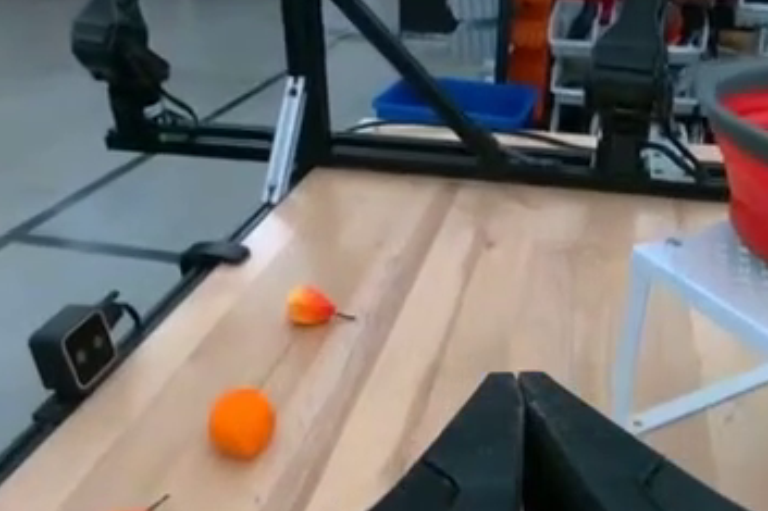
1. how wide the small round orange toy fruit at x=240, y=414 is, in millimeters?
It measures about 39 mm.
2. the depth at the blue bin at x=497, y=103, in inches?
That's 100.9 in.
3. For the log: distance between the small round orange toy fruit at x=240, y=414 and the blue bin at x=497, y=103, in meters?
Roughly 2.274 m in a straight line.
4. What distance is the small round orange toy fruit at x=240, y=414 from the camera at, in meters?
Depth: 0.431 m.
